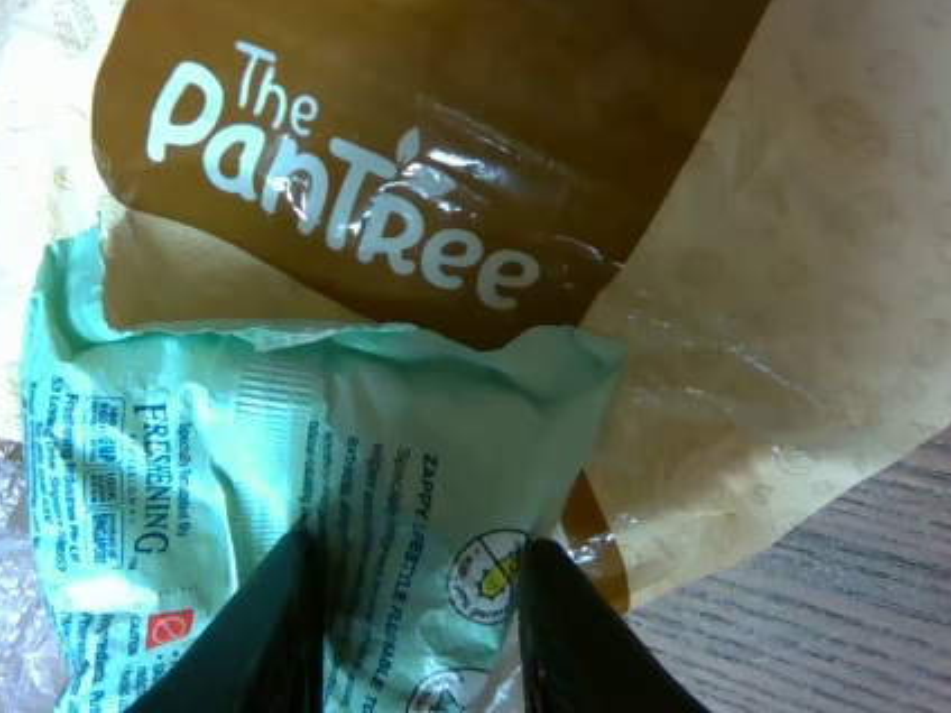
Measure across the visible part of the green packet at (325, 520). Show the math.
Actual span ≈ 6.1 cm
Edges: (28, 460), (516, 560)
Span in the image = sqrt((516 - 28)^2 + (560 - 460)^2) = 498 px
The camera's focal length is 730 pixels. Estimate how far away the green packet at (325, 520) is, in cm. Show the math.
Distance from the camera = focal length * actual span / span in the image = 730 * 6.1 / 498 = 8.9 cm
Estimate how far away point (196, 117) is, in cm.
9.0
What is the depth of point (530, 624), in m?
0.08
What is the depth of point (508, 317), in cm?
9.0
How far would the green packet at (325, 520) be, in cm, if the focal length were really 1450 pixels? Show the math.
Distance from the camera = focal length * actual span / span in the image = 1450 * 6.1 / 498 = 17.8 cm
